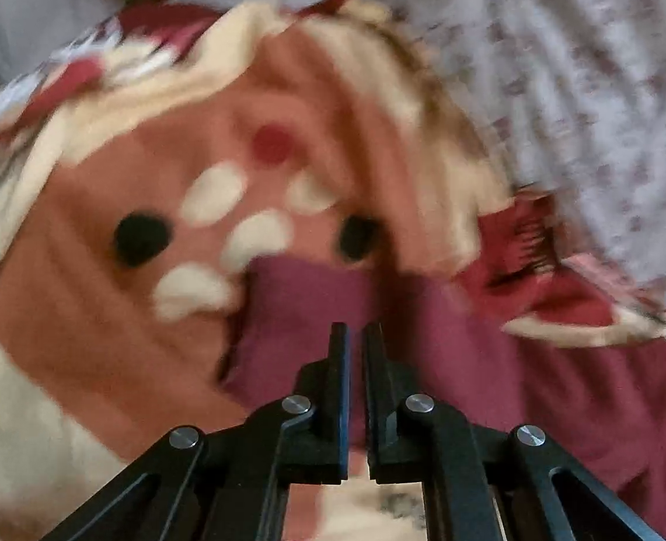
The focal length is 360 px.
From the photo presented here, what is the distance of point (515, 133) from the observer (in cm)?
31.3

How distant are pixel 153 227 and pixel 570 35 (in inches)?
16.76

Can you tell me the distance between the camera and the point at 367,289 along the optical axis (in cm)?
20.0

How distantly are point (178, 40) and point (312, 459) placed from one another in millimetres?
276

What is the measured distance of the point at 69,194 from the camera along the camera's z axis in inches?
5.62

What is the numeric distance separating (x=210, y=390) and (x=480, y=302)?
19.4 cm

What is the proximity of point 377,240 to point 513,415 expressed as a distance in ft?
0.502

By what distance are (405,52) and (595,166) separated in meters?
0.231

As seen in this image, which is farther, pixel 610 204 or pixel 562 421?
pixel 610 204

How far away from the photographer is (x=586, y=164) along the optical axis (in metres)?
0.296

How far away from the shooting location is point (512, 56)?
11.27 inches

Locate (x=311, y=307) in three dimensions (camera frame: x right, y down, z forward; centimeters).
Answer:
(-1.0, 1.8, 17.5)

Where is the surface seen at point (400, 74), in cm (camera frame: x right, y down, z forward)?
(5.5, -16.3, 26.5)

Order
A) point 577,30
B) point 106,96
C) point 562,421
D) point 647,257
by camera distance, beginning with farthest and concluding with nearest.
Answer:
1. point 647,257
2. point 577,30
3. point 562,421
4. point 106,96

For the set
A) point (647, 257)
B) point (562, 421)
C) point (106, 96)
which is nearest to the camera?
point (106, 96)

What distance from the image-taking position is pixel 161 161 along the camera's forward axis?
17.6cm

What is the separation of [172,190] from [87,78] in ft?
0.285

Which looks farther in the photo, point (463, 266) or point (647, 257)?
point (647, 257)

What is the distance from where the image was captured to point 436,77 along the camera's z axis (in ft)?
0.918

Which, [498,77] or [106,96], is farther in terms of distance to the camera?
[498,77]

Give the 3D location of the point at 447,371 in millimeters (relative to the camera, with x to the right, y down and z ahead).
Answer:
(56, 51, 168)

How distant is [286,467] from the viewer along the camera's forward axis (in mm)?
66

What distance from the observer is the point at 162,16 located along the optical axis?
0.812 ft
